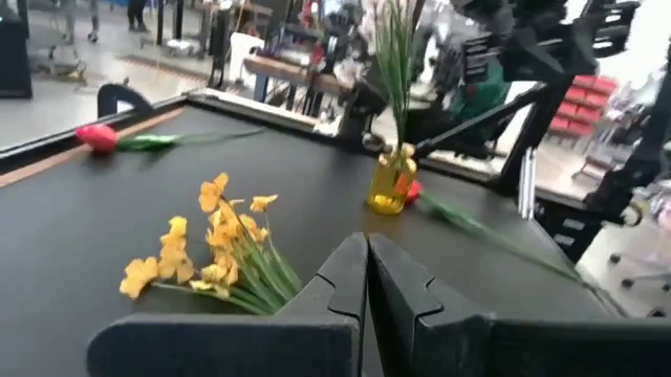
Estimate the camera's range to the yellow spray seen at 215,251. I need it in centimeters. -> Roughly 31.4 centimeters.
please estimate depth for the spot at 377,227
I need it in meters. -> Maybe 0.474 meters.
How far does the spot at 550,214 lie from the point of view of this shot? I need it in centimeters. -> The depth is 74.3 centimeters.
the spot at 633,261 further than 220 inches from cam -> no
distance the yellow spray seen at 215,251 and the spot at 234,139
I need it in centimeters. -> Estimated: 35.7 centimeters.
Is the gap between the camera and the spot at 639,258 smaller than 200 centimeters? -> no
